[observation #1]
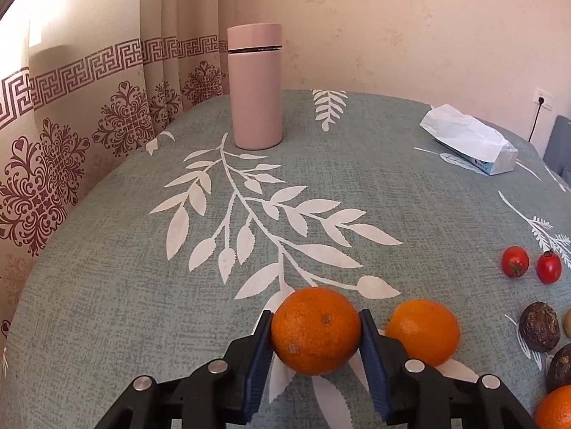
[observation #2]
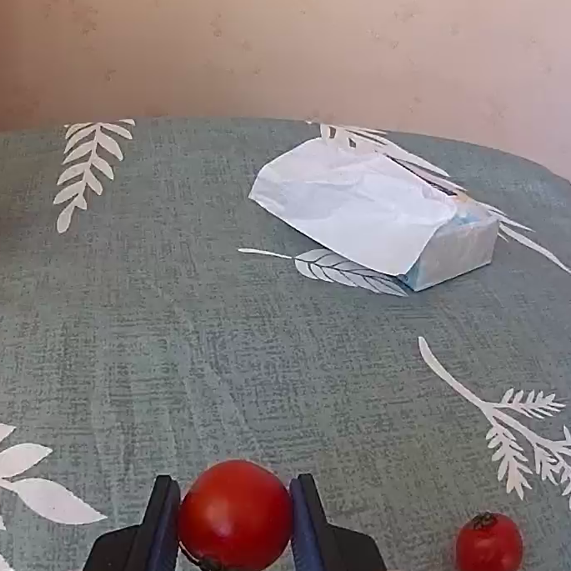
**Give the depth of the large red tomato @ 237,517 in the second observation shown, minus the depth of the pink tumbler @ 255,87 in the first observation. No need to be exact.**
-132 mm

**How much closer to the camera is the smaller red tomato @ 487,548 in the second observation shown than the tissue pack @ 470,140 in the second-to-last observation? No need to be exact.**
120 mm

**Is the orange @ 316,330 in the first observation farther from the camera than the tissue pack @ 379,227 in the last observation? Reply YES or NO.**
NO

